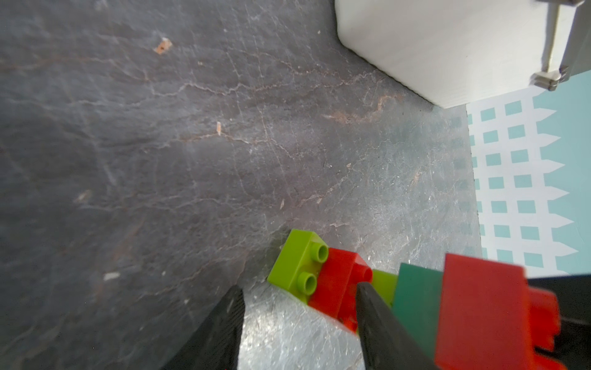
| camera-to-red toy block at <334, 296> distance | 10.3 cm. |
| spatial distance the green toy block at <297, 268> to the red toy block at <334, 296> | 2.2 cm. |
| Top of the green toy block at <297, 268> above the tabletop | 2.3 cm. |
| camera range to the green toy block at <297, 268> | 10.8 cm. |
